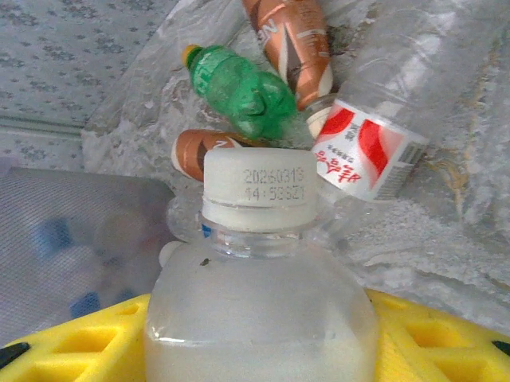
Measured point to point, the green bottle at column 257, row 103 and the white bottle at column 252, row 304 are 22.5 cm apart.
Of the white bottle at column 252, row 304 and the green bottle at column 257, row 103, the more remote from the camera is the green bottle.
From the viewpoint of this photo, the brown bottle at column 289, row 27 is 24.3 cm away.
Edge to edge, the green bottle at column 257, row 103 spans 5.5 cm.
